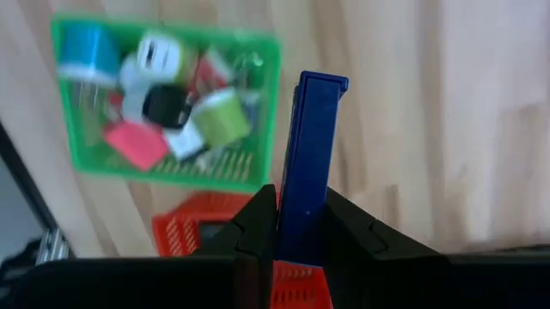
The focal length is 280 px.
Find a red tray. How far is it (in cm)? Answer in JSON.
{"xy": [199, 225], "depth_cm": 28.6}
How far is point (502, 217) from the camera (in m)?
0.30
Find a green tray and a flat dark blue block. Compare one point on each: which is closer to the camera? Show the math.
Green tray: at (93, 163), depth ≈ 23.7 cm
Flat dark blue block: at (309, 146), depth ≈ 8.5 cm
Compare the depths: 8.5 < 23.7
Answer: flat dark blue block
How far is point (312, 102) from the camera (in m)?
0.09
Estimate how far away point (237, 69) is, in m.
0.22
